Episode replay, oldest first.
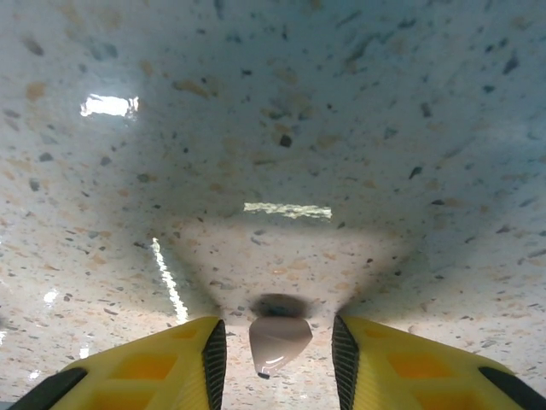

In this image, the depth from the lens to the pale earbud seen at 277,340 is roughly 0.083m.
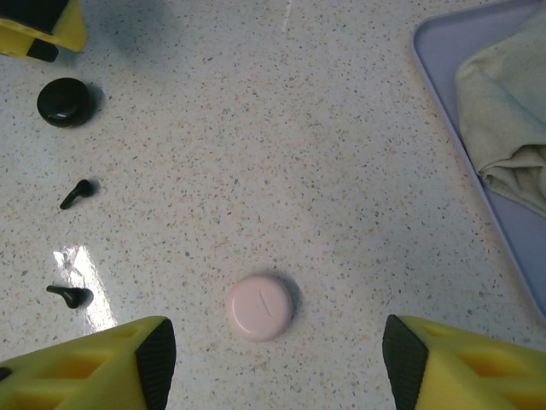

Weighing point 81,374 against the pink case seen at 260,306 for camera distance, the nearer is point 81,374.
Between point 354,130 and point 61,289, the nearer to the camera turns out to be point 61,289.
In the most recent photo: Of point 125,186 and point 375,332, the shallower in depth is point 375,332.
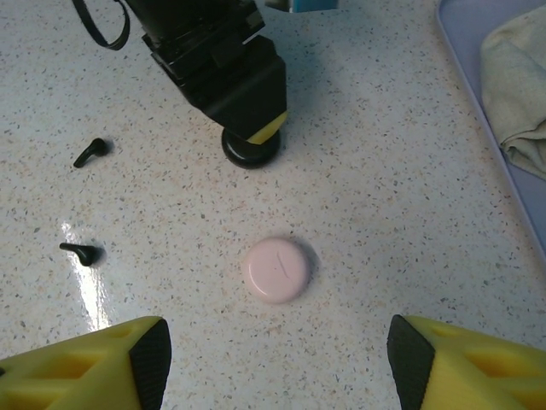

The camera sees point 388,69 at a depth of 0.308m.
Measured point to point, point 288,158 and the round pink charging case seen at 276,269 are 0.098m apart.
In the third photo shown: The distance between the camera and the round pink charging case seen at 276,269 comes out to 0.241m.
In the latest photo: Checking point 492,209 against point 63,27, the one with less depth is point 492,209.
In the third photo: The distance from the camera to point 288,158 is 0.286m.
